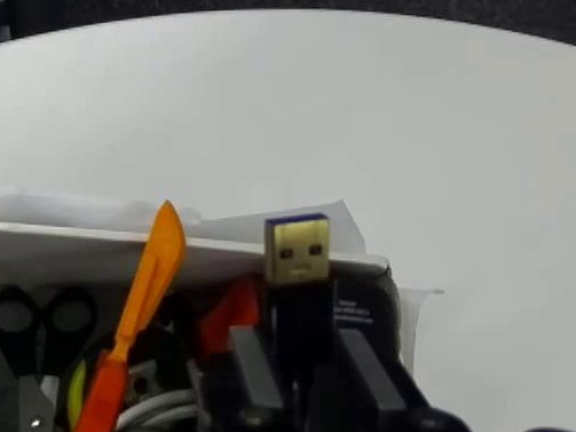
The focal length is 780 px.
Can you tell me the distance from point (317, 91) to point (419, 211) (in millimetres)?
82

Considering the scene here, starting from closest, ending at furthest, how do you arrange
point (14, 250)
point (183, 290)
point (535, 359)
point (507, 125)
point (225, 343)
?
point (14, 250) → point (225, 343) → point (183, 290) → point (535, 359) → point (507, 125)

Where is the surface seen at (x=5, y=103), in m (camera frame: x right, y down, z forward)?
(-0.143, -0.058, 0.385)

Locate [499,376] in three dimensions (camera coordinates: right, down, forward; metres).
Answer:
(0.103, 0.081, 0.411)

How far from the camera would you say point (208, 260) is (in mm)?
302

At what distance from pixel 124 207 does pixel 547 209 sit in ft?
0.809

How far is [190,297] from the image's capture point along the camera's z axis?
13.83 inches

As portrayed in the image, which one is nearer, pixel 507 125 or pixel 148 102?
pixel 148 102

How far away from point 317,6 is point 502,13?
0.303 metres

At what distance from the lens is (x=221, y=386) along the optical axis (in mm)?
135

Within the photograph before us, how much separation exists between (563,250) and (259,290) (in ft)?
0.656

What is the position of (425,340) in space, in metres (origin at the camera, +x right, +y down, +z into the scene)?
(0.067, 0.063, 0.407)

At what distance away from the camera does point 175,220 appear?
0.929 feet

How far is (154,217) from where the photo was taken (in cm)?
29.1

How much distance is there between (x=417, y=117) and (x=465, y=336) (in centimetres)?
11.7

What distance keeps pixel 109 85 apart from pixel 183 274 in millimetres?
128

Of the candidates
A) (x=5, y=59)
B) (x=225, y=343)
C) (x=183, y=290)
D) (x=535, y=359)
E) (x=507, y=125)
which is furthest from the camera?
(x=507, y=125)

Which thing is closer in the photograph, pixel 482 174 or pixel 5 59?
pixel 5 59

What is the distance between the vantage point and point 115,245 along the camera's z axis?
0.289 meters

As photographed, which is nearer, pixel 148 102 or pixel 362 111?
pixel 148 102

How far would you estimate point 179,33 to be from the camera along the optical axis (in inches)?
16.49

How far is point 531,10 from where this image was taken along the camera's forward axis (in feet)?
4.582

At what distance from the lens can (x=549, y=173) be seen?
450mm
